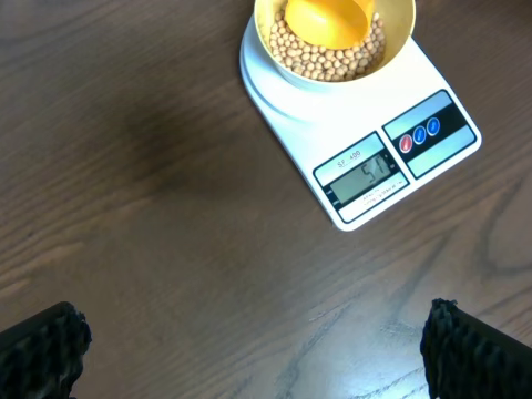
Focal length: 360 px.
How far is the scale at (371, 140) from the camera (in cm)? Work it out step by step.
Real size ≈ 15.1 cm
Edges: (280, 140), (419, 48)
Size in the image = √((419 − 280)² + (140 − 48)²) = 167 px
Distance from the camera = focal length × real size ÷ size in the image = 360 × 15.1 ÷ 167 = 32.6 cm
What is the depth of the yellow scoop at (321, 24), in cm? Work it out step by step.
Real size ≈ 6.5 cm
Edges: (288, 24), (369, 24)
Size in the image = 369 − 288 = 81 px
Distance from the camera = focal length × real size ÷ size in the image = 360 × 6.5 ÷ 81 = 28.9 cm
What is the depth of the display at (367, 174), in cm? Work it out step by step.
Real size ≈ 5.4 cm
Edges: (336, 194), (387, 162)
Size in the image = √((387 − 336)² + (194 − 162)²) = 60 px
Distance from the camera = focal length × real size ÷ size in the image = 360 × 5.4 ÷ 60 = 32.4 cm
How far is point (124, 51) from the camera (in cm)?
36.2
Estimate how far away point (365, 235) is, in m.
0.319
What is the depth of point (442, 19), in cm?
35.2
